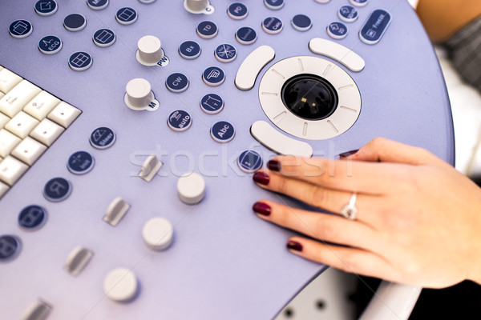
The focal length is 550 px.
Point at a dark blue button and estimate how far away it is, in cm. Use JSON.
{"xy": [375, 26], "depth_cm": 38.4}
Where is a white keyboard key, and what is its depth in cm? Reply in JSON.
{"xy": [41, 105], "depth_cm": 33.0}
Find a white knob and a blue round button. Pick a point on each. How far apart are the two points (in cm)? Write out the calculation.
White knob: at (139, 94), depth ≈ 33.6 cm
Blue round button: at (32, 218), depth ≈ 30.6 cm
Offset in the image plane ≈ 9.0 cm
Depth offset = 33.6 - 30.6 = 3.0 cm
Distance = √(offset in the image plane² + depth offset²) = √(9.0² + 3.0²) = 9.5 cm
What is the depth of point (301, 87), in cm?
35.7
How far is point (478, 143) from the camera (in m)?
0.468
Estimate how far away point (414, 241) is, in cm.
32.3
